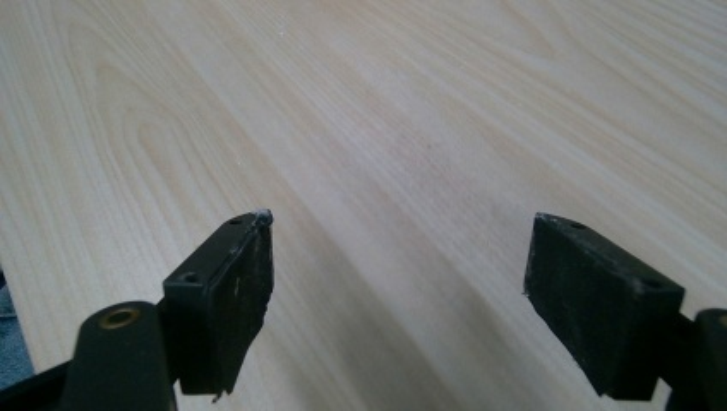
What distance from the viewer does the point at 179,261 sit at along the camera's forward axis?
0.470 feet

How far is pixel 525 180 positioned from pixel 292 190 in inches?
3.67

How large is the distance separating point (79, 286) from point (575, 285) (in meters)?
0.17

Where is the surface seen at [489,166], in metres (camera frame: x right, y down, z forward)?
(0.051, -0.015, 0.150)

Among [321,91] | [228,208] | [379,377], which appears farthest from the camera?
[321,91]

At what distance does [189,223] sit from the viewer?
150 mm

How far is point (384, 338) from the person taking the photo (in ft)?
0.41

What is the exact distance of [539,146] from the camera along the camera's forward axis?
0.15 meters

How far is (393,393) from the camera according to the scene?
0.12 m

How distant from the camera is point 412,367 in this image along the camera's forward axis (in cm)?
12.2

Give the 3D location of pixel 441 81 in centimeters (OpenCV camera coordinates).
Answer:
(3.6, -5.6, 16.9)

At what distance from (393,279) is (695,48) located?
17.2cm

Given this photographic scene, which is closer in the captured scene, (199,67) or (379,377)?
(379,377)

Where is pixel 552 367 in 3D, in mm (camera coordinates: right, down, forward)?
(61, 52, 119)

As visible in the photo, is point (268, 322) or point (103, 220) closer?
point (268, 322)

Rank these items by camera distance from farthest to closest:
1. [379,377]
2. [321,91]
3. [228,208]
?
[321,91]
[228,208]
[379,377]

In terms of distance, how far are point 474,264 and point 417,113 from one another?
69 millimetres

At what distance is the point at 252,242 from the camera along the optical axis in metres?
0.08

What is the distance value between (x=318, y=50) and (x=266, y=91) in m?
0.03

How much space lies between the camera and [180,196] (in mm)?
155

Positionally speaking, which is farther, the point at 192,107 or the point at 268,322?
the point at 192,107

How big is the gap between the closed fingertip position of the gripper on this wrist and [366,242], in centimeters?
3.0

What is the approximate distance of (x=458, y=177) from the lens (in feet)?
0.49

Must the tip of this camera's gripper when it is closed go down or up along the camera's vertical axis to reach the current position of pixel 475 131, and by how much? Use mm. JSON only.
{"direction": "up", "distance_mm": 38}

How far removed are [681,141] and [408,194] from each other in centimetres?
11.0

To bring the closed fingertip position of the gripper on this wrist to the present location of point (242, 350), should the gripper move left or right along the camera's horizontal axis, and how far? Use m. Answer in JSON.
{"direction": "left", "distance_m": 0.034}

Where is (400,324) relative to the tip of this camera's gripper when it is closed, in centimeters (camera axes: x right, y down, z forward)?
(0.4, 3.5, 1.6)
